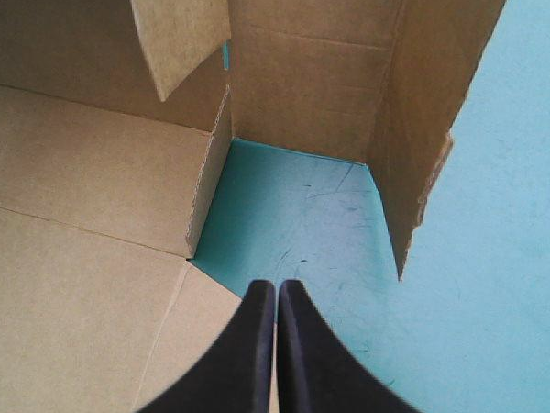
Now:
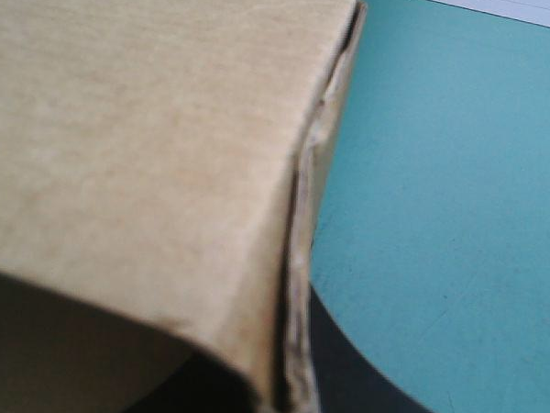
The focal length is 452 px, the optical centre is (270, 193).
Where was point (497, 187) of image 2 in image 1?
out of view
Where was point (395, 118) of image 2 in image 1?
out of view
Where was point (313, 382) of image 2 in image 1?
on the gripper
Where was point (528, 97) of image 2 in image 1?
out of view
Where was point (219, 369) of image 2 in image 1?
on the gripper
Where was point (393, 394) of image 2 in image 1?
on the gripper
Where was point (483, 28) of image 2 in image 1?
out of view
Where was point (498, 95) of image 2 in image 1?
out of view
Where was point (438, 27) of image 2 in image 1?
out of view
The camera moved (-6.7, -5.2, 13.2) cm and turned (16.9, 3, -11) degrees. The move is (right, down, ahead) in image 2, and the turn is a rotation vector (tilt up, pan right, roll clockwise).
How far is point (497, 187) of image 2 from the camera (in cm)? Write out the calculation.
Match in image 1: out of view, so can't triangulate
Depth by eye: about 30.0 cm
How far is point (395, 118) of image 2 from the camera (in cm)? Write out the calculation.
Match in image 1: out of view, so can't triangulate
Depth by eye: about 33.8 cm
